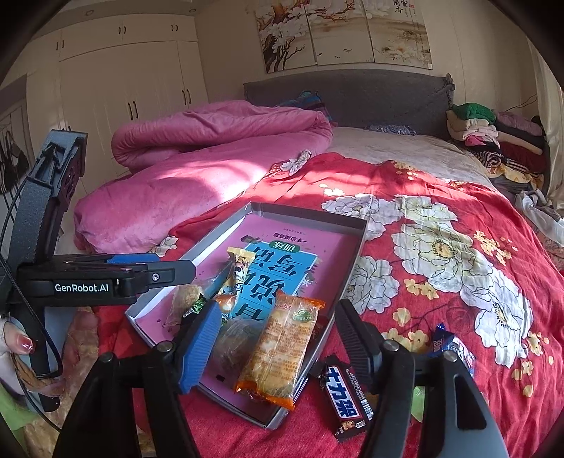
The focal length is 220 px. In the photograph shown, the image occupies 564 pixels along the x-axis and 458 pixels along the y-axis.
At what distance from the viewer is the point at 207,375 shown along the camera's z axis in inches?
7.15

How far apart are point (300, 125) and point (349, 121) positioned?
1.170 metres

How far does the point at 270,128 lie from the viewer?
2.543 ft

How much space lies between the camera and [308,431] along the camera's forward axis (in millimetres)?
130

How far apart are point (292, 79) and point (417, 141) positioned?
143.3cm

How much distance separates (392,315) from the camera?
20.3 centimetres

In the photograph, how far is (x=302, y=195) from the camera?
0.461 meters

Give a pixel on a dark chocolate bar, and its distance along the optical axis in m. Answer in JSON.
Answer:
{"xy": [347, 398], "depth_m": 0.140}

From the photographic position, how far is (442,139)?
1.307 meters

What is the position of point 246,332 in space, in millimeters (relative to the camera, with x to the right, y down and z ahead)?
(-30, 78, 185)

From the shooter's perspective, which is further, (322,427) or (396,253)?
(396,253)

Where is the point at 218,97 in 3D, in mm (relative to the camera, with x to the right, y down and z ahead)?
(-816, -1981, 2290)

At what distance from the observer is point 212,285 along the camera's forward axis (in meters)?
0.285

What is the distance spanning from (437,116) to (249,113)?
1.645 metres

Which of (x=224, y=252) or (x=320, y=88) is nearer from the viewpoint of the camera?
(x=224, y=252)

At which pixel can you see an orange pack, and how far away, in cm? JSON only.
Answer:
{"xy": [282, 346], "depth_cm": 15.5}

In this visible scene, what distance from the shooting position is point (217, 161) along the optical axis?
1.870ft

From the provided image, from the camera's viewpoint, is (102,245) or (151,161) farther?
(151,161)

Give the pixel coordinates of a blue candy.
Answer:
(452, 346)

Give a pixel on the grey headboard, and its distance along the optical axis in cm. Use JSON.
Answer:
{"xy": [370, 94], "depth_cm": 144.7}

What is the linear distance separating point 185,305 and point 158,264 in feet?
0.359
